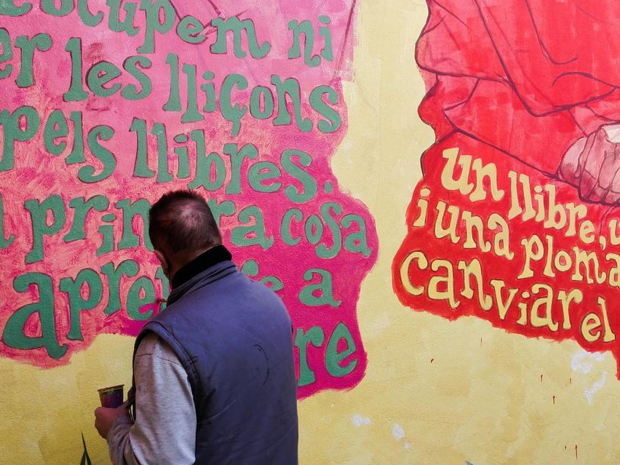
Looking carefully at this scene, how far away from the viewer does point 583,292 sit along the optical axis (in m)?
4.12

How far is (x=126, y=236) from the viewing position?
3.11 meters

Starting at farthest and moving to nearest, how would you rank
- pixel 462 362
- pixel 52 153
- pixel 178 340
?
1. pixel 462 362
2. pixel 52 153
3. pixel 178 340

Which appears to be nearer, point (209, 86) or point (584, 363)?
point (209, 86)

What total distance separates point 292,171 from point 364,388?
3.53 feet

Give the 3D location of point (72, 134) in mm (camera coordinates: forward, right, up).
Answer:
(3030, -962, 399)

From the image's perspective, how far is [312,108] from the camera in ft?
11.4

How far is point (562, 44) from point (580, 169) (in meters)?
0.71

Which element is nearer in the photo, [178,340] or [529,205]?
[178,340]

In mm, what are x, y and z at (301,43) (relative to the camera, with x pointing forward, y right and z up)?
(3457, -39, 888)

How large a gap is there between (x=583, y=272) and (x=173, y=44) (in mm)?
2541

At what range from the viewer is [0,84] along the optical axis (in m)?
2.93

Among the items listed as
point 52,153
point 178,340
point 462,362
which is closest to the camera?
point 178,340

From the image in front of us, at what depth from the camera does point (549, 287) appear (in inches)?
159

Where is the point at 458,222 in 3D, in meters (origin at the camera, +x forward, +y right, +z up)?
(3.80, 0.76, 0.05)

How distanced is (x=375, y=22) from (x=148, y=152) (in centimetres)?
131

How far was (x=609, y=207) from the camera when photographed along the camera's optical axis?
4225mm

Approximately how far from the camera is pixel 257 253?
131 inches

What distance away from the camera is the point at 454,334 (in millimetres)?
3745

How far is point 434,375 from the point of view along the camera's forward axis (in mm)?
3683

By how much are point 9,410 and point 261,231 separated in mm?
1237

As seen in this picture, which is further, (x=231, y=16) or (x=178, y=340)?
(x=231, y=16)

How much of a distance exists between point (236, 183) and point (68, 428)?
1.21 metres
